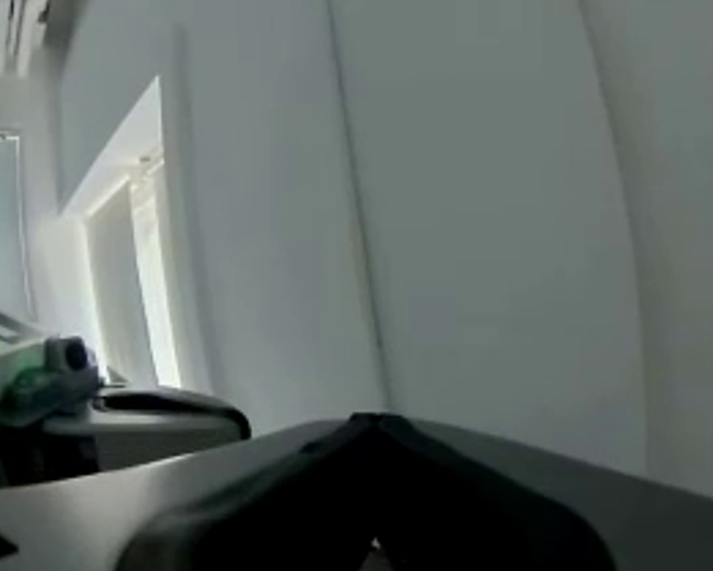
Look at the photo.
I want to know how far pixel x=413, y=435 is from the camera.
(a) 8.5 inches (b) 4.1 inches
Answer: b
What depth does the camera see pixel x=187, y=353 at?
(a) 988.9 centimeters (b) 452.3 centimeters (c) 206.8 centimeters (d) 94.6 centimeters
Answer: d
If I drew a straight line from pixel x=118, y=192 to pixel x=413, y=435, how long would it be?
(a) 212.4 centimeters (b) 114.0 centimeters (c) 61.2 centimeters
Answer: a
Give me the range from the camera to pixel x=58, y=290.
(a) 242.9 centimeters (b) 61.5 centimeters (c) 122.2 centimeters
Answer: a
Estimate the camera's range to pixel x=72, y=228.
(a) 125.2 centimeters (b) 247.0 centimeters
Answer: b
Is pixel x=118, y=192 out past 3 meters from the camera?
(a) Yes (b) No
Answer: b
